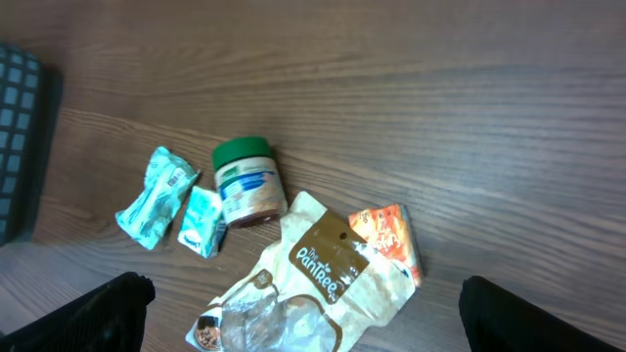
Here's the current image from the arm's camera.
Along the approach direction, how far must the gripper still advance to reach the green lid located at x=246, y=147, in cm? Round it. 24 cm.
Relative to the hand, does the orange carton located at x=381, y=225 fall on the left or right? Right.
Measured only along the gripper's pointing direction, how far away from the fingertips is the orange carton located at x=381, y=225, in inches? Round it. 7 in.
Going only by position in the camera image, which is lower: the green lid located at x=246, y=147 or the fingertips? The fingertips.
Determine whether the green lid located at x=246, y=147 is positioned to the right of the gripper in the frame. No.
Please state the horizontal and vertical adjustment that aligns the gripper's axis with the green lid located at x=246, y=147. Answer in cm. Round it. 7 cm to the left and 4 cm down.
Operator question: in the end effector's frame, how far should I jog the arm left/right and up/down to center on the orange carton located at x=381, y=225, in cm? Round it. 7 cm to the right and 9 cm down.
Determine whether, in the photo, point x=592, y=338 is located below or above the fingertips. Below.
